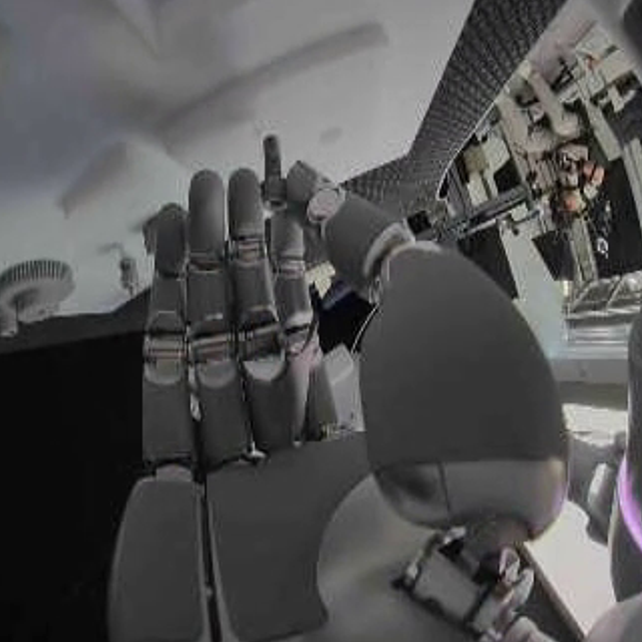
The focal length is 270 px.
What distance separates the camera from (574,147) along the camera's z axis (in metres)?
1.498

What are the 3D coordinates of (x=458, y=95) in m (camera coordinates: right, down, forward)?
(0.107, -0.140, 0.161)

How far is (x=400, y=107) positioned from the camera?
14.9 cm

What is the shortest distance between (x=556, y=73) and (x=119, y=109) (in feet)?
10.354

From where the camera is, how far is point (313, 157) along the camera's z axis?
0.552ft

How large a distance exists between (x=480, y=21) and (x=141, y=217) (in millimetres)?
217

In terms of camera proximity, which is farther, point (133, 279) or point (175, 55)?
point (133, 279)

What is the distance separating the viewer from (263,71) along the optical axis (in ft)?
0.282

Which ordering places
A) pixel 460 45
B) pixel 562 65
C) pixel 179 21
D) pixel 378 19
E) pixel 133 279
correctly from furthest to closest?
pixel 562 65 → pixel 133 279 → pixel 460 45 → pixel 378 19 → pixel 179 21

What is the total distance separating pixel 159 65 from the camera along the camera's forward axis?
6.3 centimetres

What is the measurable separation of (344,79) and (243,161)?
2.63 inches

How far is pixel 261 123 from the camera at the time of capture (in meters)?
0.115

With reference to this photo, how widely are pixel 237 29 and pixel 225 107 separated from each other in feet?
0.111

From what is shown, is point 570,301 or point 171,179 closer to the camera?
point 171,179

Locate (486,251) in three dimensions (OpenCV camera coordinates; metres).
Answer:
(0.796, -0.253, 1.119)

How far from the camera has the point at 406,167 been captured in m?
0.276

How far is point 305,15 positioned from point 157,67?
0.173 feet

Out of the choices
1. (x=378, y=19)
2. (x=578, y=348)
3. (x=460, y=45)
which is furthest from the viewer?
(x=578, y=348)

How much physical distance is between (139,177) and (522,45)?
25.6cm

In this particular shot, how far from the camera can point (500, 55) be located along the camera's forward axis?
0.123 metres

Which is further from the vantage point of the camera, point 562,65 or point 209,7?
point 562,65

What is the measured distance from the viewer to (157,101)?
76mm

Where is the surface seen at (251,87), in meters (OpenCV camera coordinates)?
(-0.030, -0.075, 0.091)
